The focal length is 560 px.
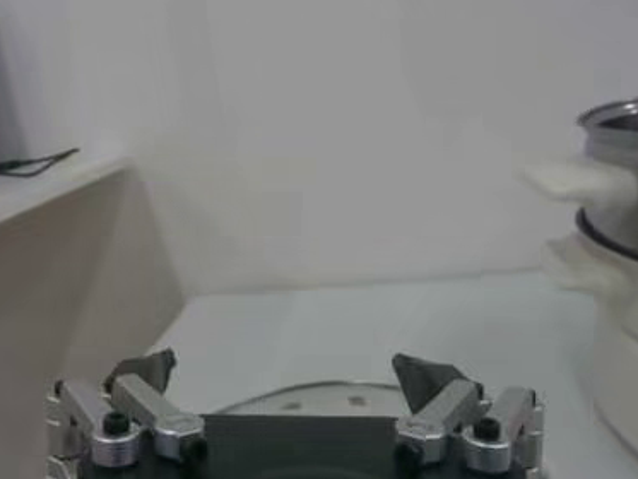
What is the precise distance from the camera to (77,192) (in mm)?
781

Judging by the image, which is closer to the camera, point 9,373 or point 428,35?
point 428,35

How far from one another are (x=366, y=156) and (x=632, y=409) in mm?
415

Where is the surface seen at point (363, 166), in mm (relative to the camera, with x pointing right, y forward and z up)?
(54, 718, 92)

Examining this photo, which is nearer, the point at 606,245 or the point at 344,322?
the point at 606,245

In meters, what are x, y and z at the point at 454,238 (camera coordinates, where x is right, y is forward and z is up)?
(0.168, 0.728, 0.001)

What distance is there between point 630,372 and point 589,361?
14.3cm

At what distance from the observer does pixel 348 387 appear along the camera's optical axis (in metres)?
0.527

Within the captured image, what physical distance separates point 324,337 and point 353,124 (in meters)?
0.266

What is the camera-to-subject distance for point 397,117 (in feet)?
2.281

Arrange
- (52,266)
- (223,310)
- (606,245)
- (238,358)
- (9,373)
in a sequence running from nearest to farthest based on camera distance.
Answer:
(606,245), (238,358), (223,310), (52,266), (9,373)

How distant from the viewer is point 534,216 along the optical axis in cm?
70.7

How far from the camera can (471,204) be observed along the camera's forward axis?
0.714m

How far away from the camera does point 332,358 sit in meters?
0.581

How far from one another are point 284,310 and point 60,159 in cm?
36.2

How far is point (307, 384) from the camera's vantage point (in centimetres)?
53.8

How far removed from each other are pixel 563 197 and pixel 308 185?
42.1 centimetres

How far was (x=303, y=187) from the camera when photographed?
736 millimetres

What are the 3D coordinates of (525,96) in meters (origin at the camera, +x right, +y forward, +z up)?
(0.237, 0.670, 0.165)

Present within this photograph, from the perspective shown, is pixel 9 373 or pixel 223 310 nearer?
pixel 223 310

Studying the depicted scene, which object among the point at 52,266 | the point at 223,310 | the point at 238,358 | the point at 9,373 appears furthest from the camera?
the point at 9,373

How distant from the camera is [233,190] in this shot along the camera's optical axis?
29.54 inches

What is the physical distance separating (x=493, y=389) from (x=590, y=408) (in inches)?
2.89
